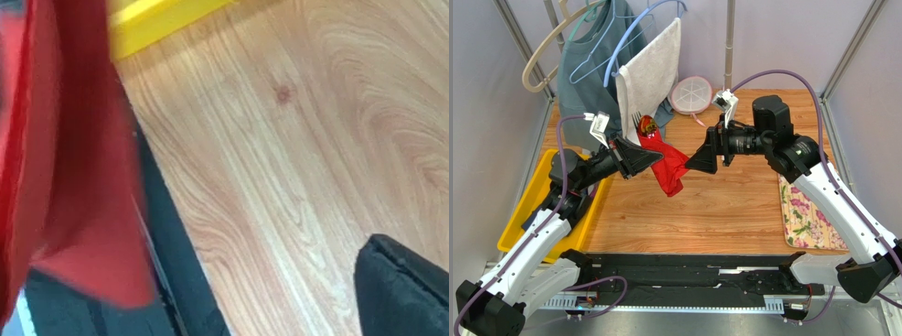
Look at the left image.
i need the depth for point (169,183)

0.564 m, roughly.

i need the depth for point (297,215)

0.506 m, roughly.

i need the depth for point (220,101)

0.562 m, roughly.

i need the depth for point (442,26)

0.494 m, roughly.

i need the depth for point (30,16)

0.145 m, roughly.

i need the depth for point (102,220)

0.186 m, roughly.

